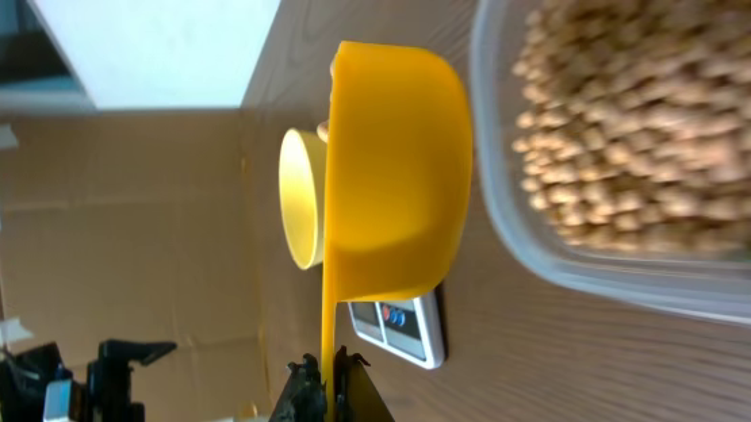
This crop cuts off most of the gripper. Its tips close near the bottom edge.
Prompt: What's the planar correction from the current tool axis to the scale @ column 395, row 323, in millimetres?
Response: right 67 mm and down 146 mm

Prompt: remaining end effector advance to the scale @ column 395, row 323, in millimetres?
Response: 237 mm

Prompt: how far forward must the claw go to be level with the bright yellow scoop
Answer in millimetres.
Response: 16 mm

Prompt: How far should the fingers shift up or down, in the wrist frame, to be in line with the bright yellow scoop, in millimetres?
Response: up 48 mm

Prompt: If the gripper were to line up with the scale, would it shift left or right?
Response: right

